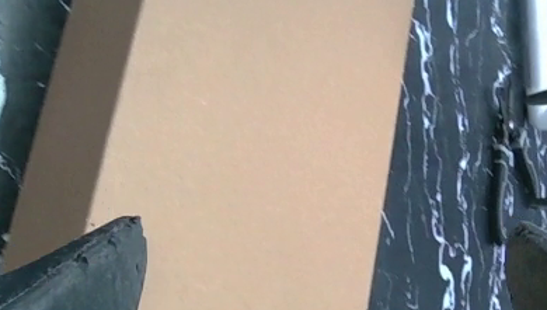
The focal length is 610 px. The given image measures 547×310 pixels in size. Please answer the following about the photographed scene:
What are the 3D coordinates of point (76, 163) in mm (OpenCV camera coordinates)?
(-73, 3, 235)

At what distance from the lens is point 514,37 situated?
653 mm

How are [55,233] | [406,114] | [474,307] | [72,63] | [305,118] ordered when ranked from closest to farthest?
[55,233] → [72,63] → [305,118] → [406,114] → [474,307]

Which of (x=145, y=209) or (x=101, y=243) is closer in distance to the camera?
(x=101, y=243)

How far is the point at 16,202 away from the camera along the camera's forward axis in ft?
0.863

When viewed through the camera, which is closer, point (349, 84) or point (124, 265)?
point (124, 265)

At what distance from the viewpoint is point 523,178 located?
0.672m

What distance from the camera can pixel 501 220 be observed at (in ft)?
2.008

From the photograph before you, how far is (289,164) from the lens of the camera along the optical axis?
0.293 metres

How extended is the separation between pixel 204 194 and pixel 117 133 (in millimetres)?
47

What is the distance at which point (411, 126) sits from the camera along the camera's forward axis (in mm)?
494

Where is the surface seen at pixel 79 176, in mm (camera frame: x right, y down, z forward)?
(-71, 8, 231)

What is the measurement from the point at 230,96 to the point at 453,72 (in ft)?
1.128

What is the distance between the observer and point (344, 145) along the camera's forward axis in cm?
32.4

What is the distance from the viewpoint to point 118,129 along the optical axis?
8.96 inches

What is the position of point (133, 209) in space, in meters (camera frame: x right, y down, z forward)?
(-0.051, 0.020, 0.232)

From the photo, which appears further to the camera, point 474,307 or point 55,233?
point 474,307

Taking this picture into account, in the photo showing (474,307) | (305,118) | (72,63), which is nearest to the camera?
(72,63)

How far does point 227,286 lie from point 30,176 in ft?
0.308

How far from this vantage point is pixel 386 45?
1.158 ft

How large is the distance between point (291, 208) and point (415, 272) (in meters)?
0.246

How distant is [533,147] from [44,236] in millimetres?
611

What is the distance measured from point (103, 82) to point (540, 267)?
17.6 centimetres
